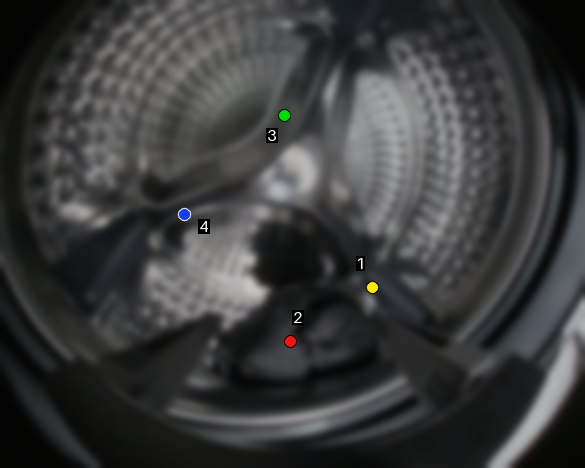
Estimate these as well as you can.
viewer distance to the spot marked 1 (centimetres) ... 26.9
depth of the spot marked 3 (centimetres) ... 16.3
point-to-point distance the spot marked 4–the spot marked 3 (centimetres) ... 19.8
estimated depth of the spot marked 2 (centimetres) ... 18.2
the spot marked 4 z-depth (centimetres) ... 21.2
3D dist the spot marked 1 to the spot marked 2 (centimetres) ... 17.9
